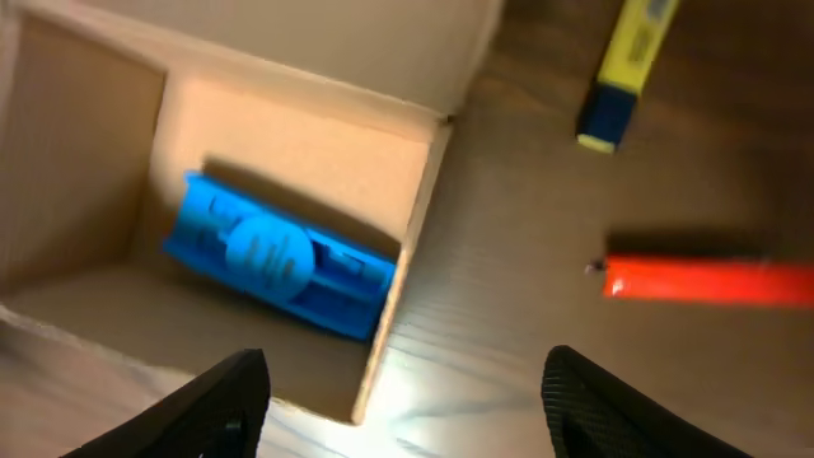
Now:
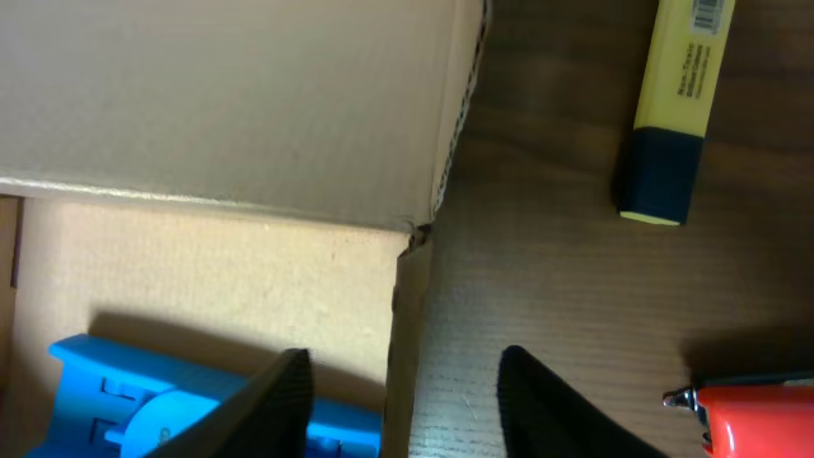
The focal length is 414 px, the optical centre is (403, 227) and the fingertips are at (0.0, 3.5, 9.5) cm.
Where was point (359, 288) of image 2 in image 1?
[391, 174]
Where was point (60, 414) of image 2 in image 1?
[181, 220]
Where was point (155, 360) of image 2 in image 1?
[251, 195]
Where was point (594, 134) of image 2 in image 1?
[571, 84]
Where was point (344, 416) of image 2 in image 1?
[369, 252]
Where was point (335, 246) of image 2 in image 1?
[379, 142]
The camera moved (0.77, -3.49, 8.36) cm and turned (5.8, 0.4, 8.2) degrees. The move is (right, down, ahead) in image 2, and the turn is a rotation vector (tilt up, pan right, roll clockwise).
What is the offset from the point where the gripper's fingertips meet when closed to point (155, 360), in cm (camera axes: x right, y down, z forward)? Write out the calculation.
Same point in image 1: (251, 195)
Lens distortion: small
Corrected for the turn = (251, 195) rotated by (-5.8, -0.4, -8.2) degrees = (248, 259)
Shift in y = 259 - 360 = -101 px
Pixels from centre = 259 - 227 = 32 px
Depth = (focal length * move down - pixels from centre * move ahead) / shift = (414 * (-3.49) - 32 * 8.36) / (-101) = (-1444.86 - 267.52) / (-101) = -1712.38 / (-101) = 17.0 cm
Right of the camera = (x - centre x) * depth / focal length = (155 - 403) * 17.0 / 414 = -10.2 cm
Down from the camera = (y - centre y) * depth / focal length = (360 - 227) * 17.0 / 414 = 5.5 cm
From the fingertips = (right, down, depth) - fingertips = (-10.2, 5.5, 17.0) - (0.0, 3.5, 9.5) = (-10.2, 2.0, 7.5) cm
Is that point where the fingertips would close? no
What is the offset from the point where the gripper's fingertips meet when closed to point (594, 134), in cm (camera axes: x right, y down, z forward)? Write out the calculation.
Same point in image 1: (571, 84)
Lens distortion: small
Corrected for the turn = (571, 84) rotated by (-5.8, -0.4, -8.2) degrees = (544, 108)
Shift in x = 544 - 594 = -50 px
Pixels from centre = 544 - 403 = 141 px
Depth = (focal length * move right - pixels from centre * move ahead) / shift = (414 * 0.77 - 141 * 8.36) / (-50) = (318.78 - 1178.76) / (-50) = -859.98 / (-50) = 17.2 cm
Right of the camera = (x - centre x) * depth / focal length = (594 - 403) * 17.2 / 414 = 7.9 cm
Down from the camera = (y - centre y) * depth / focal length = (134 - 227) * 17.2 / 414 = -3.9 cm
From the fingertips = (right, down, depth) - fingertips = (7.9, -3.9, 17.2) - (0.0, 3.5, 9.5) = (7.9, -7.4, 7.7) cm
Is that point where the fingertips would close? no
